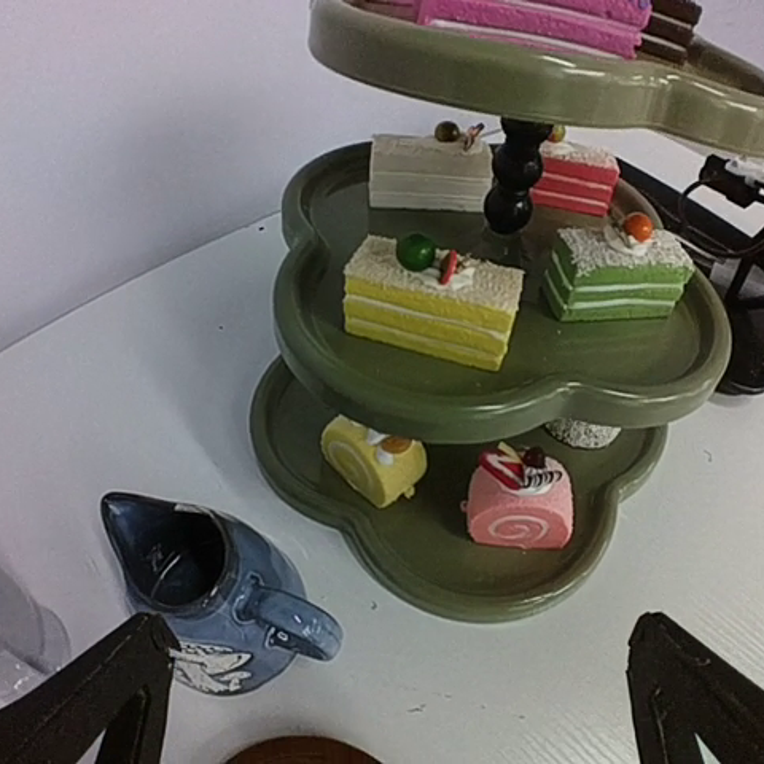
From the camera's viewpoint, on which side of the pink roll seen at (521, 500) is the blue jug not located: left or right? Right.
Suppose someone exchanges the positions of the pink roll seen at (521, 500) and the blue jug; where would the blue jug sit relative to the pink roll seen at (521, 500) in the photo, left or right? Right.
